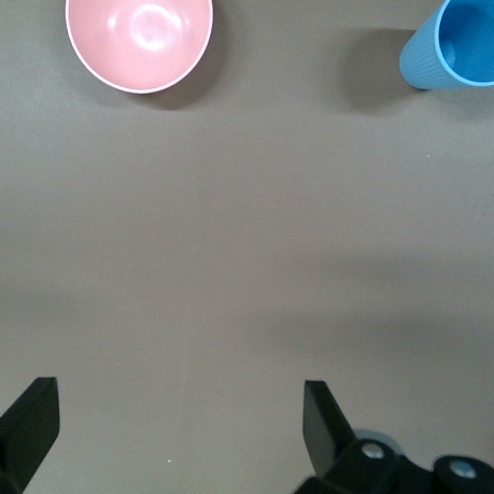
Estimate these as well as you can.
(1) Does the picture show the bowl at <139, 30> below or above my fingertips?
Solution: above
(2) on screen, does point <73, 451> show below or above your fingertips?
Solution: below
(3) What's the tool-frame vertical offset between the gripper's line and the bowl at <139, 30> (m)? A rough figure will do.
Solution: up by 0.24 metres
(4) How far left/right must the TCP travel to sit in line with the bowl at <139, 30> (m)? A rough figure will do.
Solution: left by 0.06 metres
